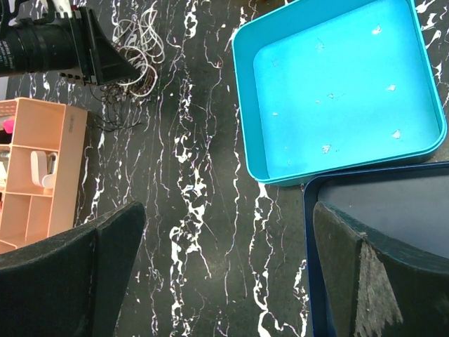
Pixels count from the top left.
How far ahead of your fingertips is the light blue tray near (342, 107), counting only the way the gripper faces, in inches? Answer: 7.4 in.
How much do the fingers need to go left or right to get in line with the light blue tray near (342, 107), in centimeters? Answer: 12.0 cm to the right.
